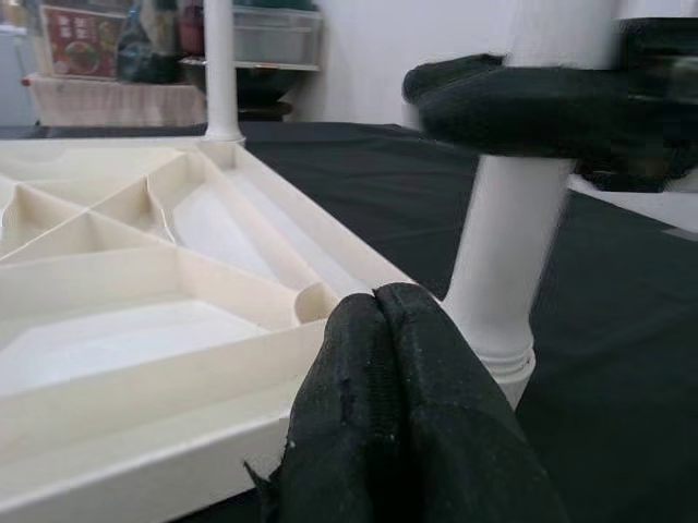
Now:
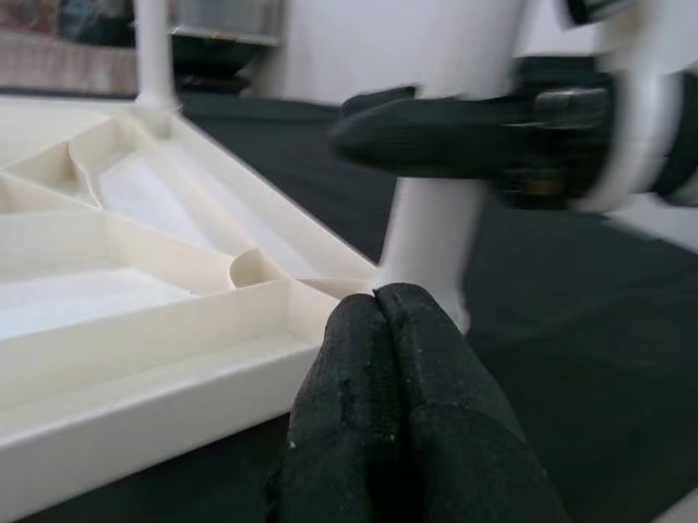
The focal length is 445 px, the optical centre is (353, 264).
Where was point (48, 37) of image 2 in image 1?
[107, 79]
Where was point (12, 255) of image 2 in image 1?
[97, 291]
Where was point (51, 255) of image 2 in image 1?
[130, 290]
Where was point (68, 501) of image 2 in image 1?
out of view
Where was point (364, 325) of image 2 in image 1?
on the gripper
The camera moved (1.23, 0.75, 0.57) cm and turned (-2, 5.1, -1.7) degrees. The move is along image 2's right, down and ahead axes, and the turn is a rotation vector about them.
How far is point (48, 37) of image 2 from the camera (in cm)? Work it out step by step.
Match in image 1: (107, 79)
Lens distortion: small
With the camera's turn undone = (107, 79) rotated by (2, -5.1, 1.7) degrees = (54, 41)
Parallax in x = 54 - 48 = 6 px, too small to triangulate
Depth by eye ≈ 108.4 cm
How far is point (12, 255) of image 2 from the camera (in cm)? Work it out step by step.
Match in image 1: (97, 291)
Lens distortion: small
With the camera's turn undone = (97, 291) rotated by (2, -5.1, 1.7) degrees = (41, 268)
Parallax in x = 41 - 12 = 29 px
Pixels from centre = 41 - 353 = -312 px
Depth = (focal length · move right - pixels from centre · move ahead) / parallax = (445 · 1.23 - (-312) · 0.57) / 29 = (547.35 - (-177.84)) / 29 = 725.19 / 29 = 25.0 cm
